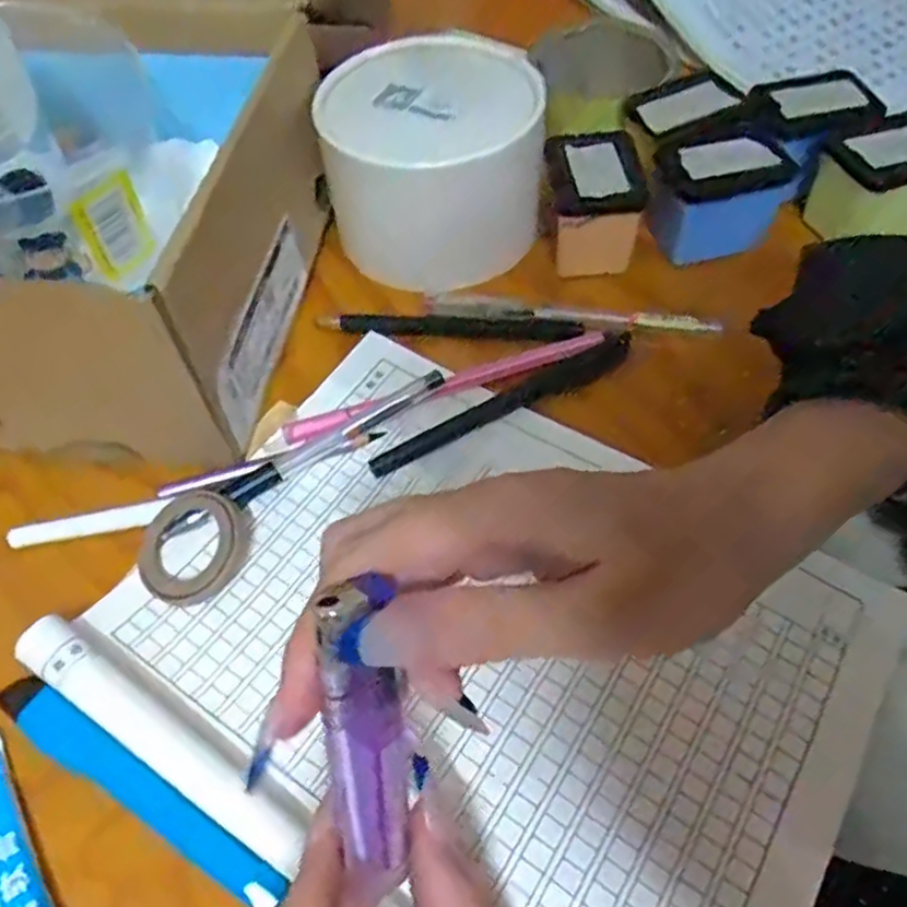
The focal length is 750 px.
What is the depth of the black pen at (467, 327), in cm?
36.9
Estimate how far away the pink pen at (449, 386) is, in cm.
34.5
